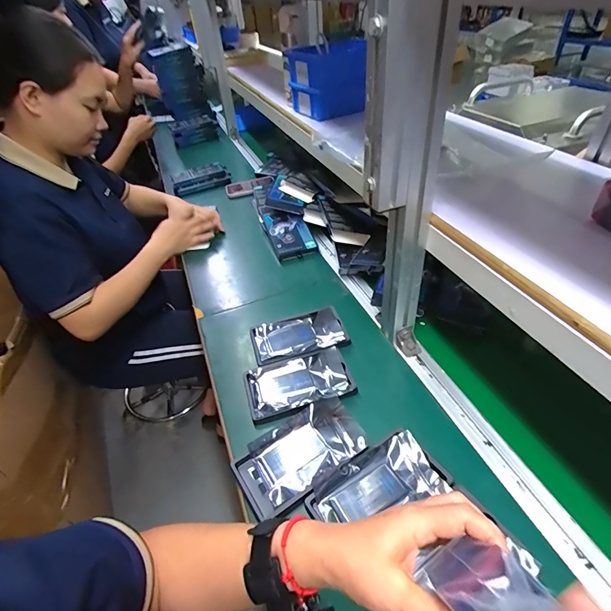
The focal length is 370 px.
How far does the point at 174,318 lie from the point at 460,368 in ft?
2.39

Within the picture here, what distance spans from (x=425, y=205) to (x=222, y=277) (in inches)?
18.35

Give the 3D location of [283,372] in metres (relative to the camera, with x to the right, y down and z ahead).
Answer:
(-0.034, 0.106, 0.587)

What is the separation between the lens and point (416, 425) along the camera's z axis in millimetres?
574

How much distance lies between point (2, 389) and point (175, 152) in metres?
1.03

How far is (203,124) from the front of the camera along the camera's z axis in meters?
1.39

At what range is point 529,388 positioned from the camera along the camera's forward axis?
600mm

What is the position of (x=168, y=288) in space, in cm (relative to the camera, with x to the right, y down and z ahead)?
(-37.5, -4.7, 101.2)

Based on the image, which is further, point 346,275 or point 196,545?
point 346,275

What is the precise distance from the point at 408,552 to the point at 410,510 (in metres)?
0.03

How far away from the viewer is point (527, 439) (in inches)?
23.27

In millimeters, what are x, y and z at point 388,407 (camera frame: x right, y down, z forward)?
(134, 163, 594)

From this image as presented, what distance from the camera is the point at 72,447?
0.93 meters

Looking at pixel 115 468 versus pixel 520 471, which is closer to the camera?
pixel 520 471

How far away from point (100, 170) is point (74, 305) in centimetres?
39.4

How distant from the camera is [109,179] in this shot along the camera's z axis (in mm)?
936

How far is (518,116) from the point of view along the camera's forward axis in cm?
130.8

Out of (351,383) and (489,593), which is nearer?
(489,593)

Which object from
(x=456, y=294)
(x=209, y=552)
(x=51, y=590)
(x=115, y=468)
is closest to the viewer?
(x=51, y=590)

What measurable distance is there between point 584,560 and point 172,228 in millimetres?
856

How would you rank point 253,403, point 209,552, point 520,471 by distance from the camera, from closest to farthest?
point 209,552, point 520,471, point 253,403

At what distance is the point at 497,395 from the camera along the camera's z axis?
2.045 feet

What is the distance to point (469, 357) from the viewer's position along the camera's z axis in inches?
25.22
